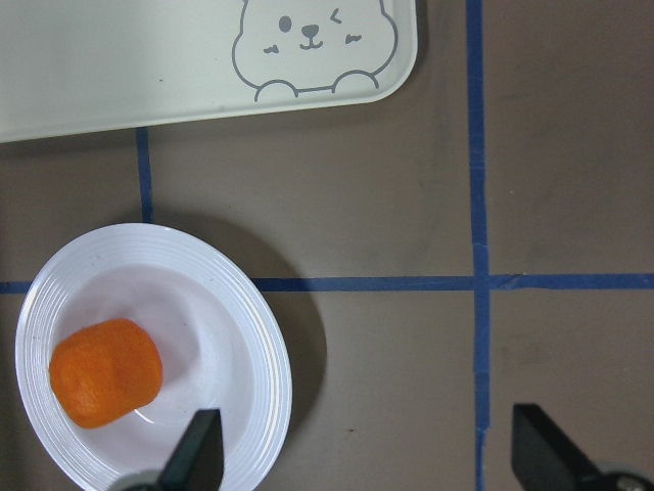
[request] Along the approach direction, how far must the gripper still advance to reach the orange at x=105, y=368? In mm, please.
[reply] 154 mm
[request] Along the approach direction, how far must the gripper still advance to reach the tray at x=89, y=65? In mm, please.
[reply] 217 mm
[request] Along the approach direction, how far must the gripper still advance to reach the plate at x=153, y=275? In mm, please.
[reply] 190 mm
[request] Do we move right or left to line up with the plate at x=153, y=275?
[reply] Left
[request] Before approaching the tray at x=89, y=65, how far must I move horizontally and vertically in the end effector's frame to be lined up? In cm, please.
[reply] 19.4 cm to the left, 17.0 cm up
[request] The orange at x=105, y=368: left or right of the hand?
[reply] Left
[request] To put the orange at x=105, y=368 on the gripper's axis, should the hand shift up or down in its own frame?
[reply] Down
